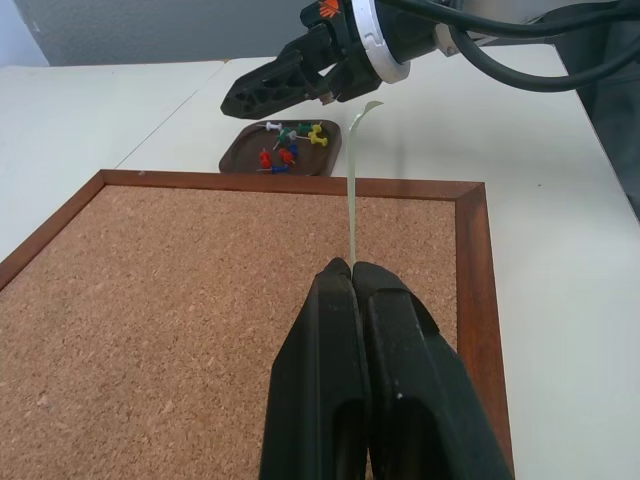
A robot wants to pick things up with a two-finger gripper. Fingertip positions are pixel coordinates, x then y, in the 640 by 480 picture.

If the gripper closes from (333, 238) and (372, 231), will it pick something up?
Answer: Yes

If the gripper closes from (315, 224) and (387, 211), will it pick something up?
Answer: Yes

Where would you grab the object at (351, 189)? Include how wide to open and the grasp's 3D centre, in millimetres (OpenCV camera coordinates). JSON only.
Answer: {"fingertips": [[316, 214], [386, 208]], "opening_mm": 43, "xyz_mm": [19, -21, 243]}

